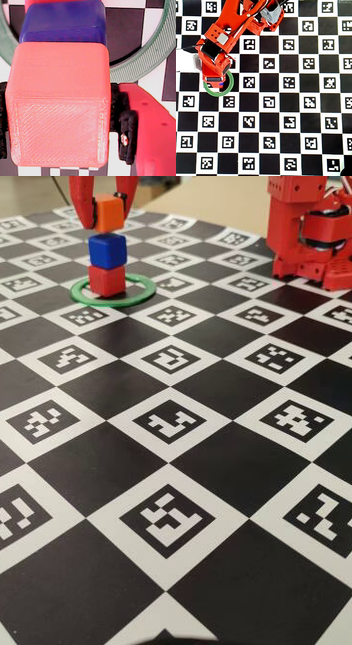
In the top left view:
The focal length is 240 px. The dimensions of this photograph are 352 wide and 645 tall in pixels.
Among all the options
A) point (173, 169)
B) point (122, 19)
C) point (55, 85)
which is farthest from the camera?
point (122, 19)

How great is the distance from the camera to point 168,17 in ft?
0.673

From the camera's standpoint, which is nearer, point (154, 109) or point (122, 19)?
point (154, 109)

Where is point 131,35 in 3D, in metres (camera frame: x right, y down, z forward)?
(0.039, -0.048, 0.217)

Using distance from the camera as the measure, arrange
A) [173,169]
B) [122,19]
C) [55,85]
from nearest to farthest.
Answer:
[173,169] → [55,85] → [122,19]

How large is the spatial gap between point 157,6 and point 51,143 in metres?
0.157

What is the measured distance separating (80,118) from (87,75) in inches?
0.78

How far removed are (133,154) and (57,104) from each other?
3.9 centimetres

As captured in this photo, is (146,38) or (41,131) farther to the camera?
(146,38)

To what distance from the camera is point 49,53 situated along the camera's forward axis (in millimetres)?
117

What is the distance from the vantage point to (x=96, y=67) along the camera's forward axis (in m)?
0.112

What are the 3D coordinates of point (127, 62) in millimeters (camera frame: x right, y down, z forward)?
(37, -24, 225)

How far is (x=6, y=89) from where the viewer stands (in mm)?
105

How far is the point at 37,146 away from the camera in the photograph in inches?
4.35

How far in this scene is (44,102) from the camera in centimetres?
10.2

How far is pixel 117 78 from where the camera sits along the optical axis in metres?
0.232

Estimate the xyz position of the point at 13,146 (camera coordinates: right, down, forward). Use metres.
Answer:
(-0.034, 0.027, 0.111)

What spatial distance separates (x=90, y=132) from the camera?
10.8cm

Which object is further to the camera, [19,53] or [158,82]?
[158,82]

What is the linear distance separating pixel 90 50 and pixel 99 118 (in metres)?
0.035

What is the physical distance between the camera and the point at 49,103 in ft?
0.336

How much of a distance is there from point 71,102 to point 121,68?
0.134 m

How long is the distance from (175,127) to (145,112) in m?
0.016
